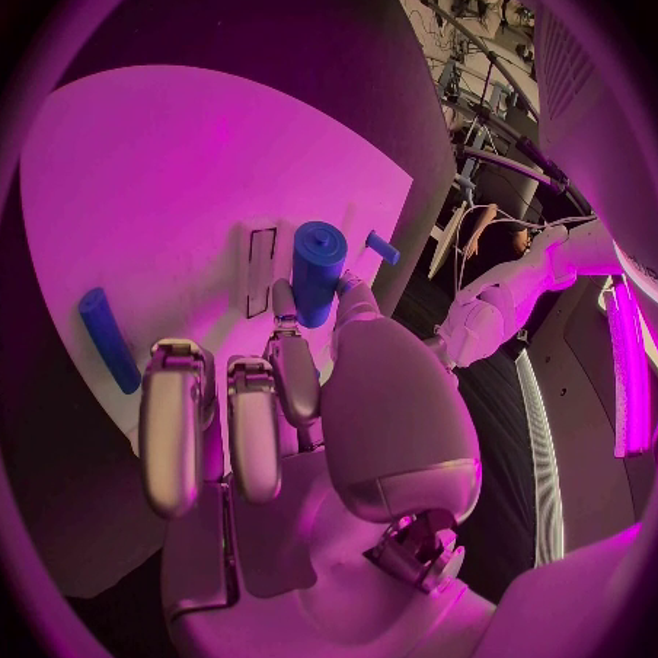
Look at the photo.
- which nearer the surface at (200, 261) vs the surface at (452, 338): the surface at (200, 261)
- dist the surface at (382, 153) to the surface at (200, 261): 193mm
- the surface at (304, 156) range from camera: 114mm
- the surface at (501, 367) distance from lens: 1869mm
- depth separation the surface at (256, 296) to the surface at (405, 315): 1497mm
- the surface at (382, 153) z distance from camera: 175mm
